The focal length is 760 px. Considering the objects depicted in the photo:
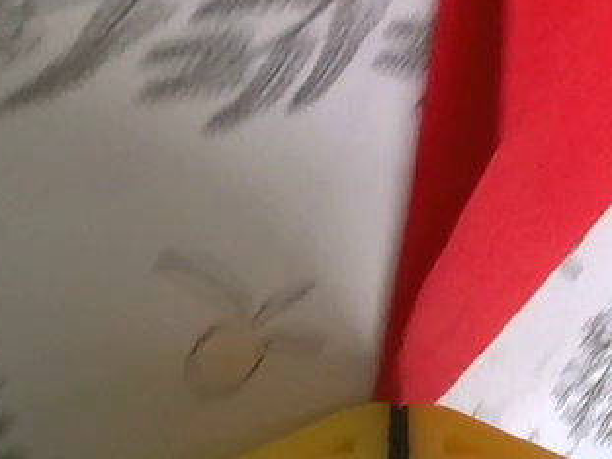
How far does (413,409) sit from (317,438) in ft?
0.042

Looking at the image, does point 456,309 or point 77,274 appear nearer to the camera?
point 77,274

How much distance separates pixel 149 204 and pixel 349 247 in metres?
0.024

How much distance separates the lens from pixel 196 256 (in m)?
0.081

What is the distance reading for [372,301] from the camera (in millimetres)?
93

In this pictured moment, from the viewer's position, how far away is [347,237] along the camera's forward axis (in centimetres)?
8.9

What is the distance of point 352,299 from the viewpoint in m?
0.091

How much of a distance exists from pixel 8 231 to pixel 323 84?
0.113ft

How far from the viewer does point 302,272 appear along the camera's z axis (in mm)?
87

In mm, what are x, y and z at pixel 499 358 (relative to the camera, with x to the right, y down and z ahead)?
(27, 18, 105)

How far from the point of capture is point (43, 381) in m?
0.077

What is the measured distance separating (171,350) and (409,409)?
0.093 feet

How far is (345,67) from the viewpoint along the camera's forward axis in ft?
0.274

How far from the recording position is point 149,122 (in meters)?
0.075

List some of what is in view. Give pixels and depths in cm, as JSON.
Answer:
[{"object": "folded red paper", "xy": [573, 45], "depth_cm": 9.9}]

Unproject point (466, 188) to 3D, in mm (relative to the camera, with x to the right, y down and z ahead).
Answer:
(20, -5, 96)
